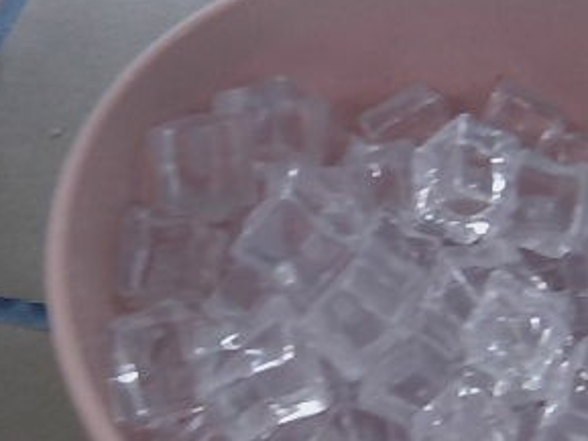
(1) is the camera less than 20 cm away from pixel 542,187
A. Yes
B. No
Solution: B
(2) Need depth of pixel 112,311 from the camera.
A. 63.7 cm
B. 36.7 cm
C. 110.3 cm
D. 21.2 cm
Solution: D
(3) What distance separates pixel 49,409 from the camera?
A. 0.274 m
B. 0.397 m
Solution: A
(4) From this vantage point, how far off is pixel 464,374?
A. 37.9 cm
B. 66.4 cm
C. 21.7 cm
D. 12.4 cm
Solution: C
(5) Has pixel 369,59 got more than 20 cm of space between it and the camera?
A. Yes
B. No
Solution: A
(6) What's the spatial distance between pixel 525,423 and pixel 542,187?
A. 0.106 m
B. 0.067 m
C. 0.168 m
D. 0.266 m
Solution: B
